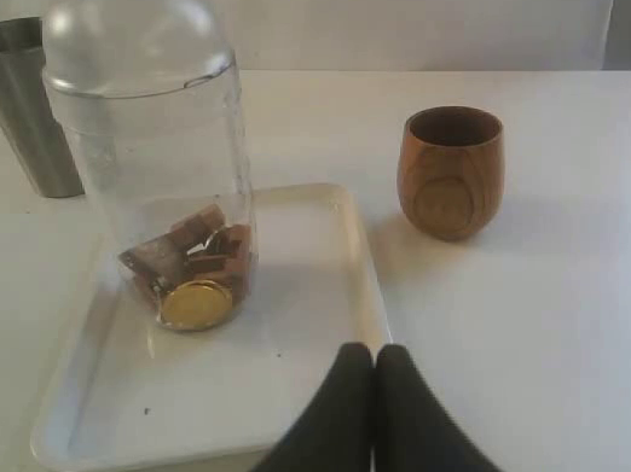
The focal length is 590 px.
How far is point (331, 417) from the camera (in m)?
0.087
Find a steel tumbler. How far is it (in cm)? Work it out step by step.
Location: (29, 103)
Opposite edges: (2, 22), (46, 197)
Size in the image = √((46 − 2)² + (197 − 22)²) = 180 px
True size ≈ 14.1 cm
Distance = focal length × true size / size in the image = 590 × 14.1 / 180 = 46.2 cm
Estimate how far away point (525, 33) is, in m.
0.735
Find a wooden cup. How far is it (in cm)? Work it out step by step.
Location: (452, 172)
Opposite edges: (450, 106), (450, 242)
Size in the image = 242 − 106 = 136 px
True size ≈ 10.4 cm
Distance = focal length × true size / size in the image = 590 × 10.4 / 136 = 45.1 cm
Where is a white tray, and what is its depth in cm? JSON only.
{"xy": [307, 380], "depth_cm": 33.9}
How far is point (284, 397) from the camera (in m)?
0.330
